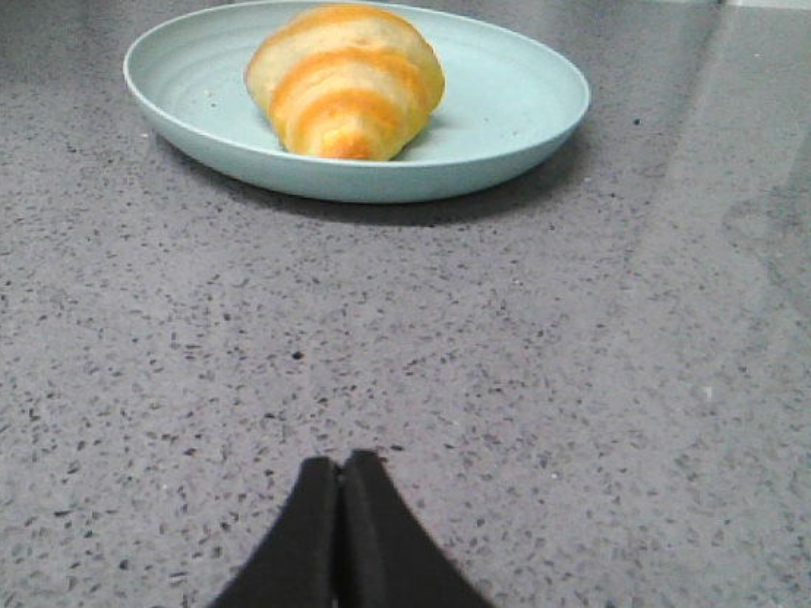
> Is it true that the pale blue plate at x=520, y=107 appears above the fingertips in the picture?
Yes.
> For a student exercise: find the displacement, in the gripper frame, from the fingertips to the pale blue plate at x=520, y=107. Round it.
0.09 m right, 0.04 m up and 0.26 m forward.
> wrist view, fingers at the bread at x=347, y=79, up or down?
Up.
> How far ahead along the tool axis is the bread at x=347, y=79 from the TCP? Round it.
0.19 m.
